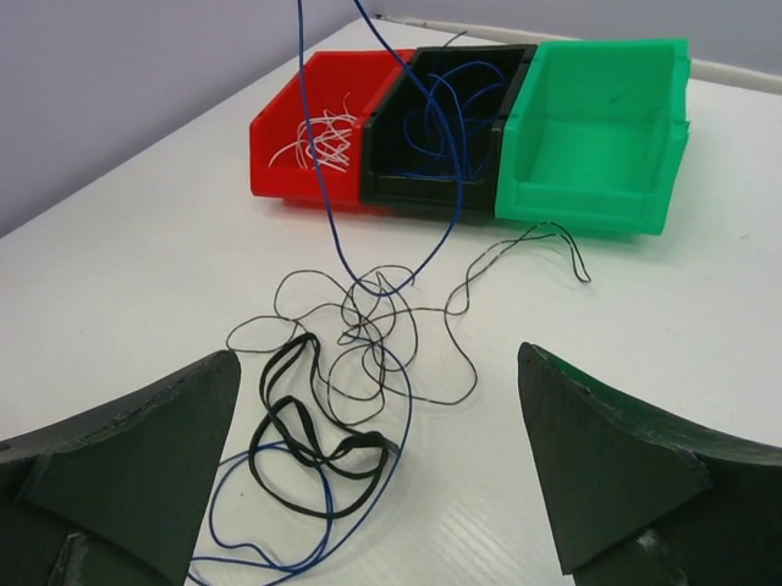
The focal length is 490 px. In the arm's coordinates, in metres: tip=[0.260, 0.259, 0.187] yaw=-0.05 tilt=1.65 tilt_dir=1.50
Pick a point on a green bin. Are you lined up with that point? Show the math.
Green bin: at (599, 127)
Where the gripper would land, going straight down: (446, 535)
Gap right in the picture: about 0.181 m
Gap up in the picture: about 0.348 m
Picture right, in the arm's axes = (cos(yaw), sin(yaw)) = (cos(-0.05), sin(-0.05)) = (0.999, -0.050)
Picture up, in the arm's axes = (-sin(yaw), cos(yaw)) = (0.050, 0.999)
Move = gap right * picture right + gap up * picture up = 0.181 * (0.999, -0.050) + 0.348 * (0.050, 0.999) = (0.198, 0.339) m
Target = tip + move = (0.260, 0.259) + (0.198, 0.339) = (0.458, 0.598) m
Length of the move = sqrt(0.198^2 + 0.339^2) = 0.393 m
Lined up (within 0.02 m)? 0.393 >= 0.02, so no
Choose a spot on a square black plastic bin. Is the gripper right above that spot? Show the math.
Square black plastic bin: at (403, 177)
Where the gripper would land, going straight down: (446, 535)
Gap right in the picture: about -0.005 m
Gap up in the picture: about 0.262 m
Picture right, in the arm's axes = (cos(yaw), sin(yaw)) = (cos(-0.05), sin(-0.05)) = (0.999, -0.050)
Picture up, in the arm's axes = (-sin(yaw), cos(yaw)) = (0.050, 0.999)
Move = gap right * picture right + gap up * picture up = -0.005 * (0.999, -0.050) + 0.262 * (0.050, 0.999) = (0.008, 0.262) m
Target = tip + move = (0.260, 0.259) + (0.008, 0.262) = (0.268, 0.521) m
Length of the move = sqrt(0.008^2 + 0.262^2) = 0.262 m
Lined up (within 0.02 m)? 0.262 >= 0.02, so no
